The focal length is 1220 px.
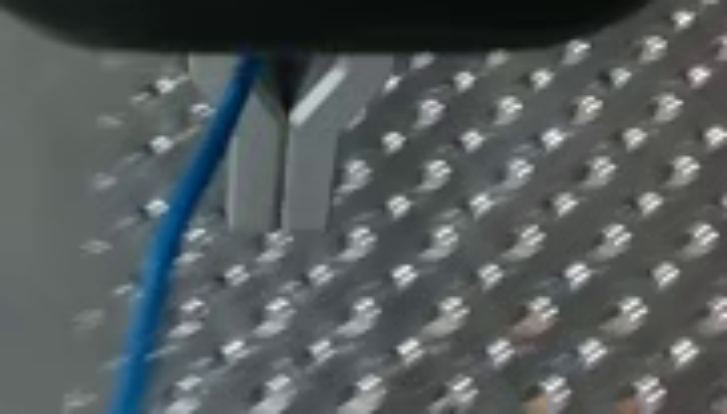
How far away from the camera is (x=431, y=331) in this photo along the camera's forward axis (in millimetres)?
288

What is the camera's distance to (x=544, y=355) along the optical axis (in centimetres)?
28.7

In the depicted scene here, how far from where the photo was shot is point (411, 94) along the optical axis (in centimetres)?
32.8

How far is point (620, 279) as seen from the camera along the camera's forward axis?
11.79 inches

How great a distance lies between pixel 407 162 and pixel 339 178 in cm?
1.8

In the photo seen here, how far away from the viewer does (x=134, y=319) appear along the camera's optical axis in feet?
0.931

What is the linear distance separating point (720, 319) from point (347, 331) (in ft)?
0.278

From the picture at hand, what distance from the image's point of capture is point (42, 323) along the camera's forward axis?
28.4cm

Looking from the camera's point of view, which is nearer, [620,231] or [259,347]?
[259,347]

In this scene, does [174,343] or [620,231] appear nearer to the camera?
[174,343]

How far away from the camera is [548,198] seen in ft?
1.018

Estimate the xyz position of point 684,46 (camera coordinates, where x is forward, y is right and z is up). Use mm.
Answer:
(342, 85, 43)

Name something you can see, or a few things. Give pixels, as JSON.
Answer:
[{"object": "cable", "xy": [158, 287]}]

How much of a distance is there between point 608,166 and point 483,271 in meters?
0.046

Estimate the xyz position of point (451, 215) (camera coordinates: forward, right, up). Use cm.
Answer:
(30.7, 2.1, -0.2)

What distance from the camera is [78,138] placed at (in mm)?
315

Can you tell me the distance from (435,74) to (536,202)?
0.154 feet
